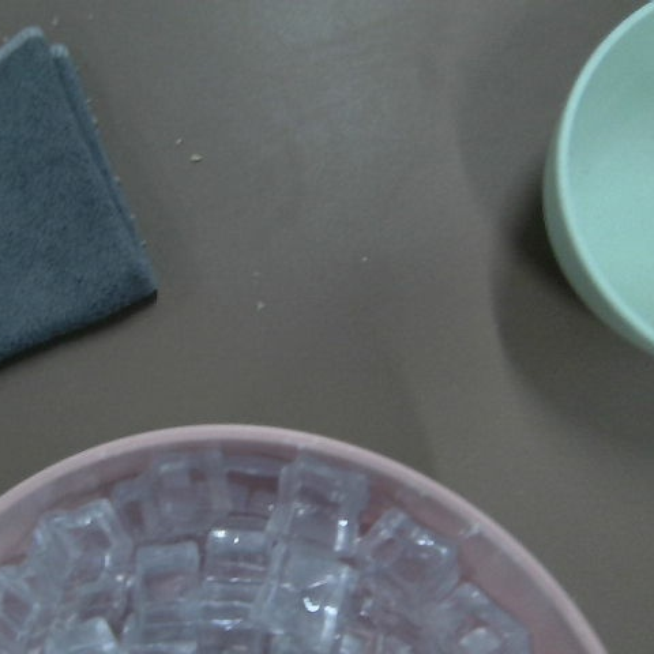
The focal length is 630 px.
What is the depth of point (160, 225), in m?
0.267
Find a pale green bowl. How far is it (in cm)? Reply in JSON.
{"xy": [611, 169], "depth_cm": 24.6}
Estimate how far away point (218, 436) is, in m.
0.157
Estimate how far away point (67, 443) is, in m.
0.261
